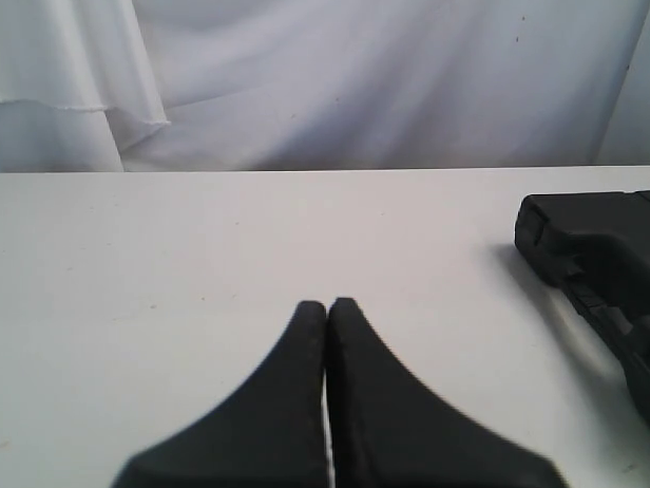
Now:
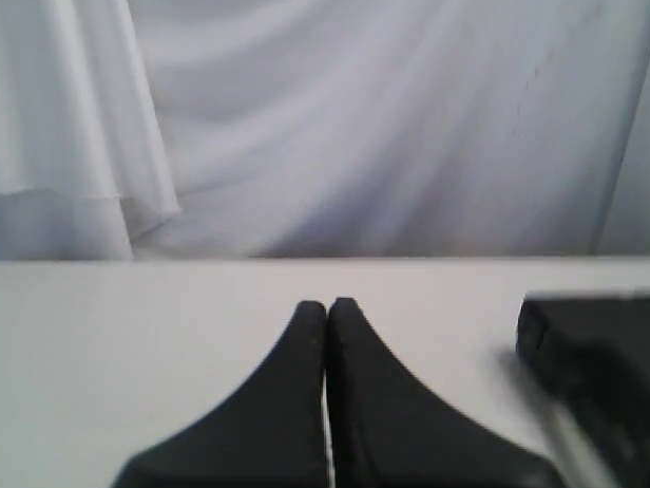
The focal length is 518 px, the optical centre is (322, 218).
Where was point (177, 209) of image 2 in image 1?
[165, 121]
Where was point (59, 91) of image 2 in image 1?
out of view
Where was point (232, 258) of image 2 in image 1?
[225, 172]
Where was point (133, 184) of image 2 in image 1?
[118, 93]
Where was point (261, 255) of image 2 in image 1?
[253, 167]
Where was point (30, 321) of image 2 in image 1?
[20, 228]
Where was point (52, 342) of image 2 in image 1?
[45, 247]
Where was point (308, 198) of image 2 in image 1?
[302, 108]
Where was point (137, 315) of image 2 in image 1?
[131, 221]
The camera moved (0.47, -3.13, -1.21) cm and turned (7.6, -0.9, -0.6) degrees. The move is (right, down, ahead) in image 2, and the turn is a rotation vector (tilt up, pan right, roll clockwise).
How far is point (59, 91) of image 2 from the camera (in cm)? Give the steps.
In image 1: out of view, so can't triangulate
Depth ~ 71.9 cm
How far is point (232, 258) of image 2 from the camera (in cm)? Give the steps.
In image 1: (225, 172)
Lens distortion: small
Without the rotation = (225, 172) rotated by (-7.6, 0.9, 0.6) degrees = (234, 240)
Disparity in y = 240 - 258 = -18 px
Pixels from centre = 240 - 218 = 22 px
Depth = (focal length * move down - pixels from centre * move ahead) / disparity = (518 * (-3.13) - 22 * (-1.21)) / (-18) = (-1621.34 - (-26.62)) / (-18) = -1594.72 / (-18) = 88.6 cm
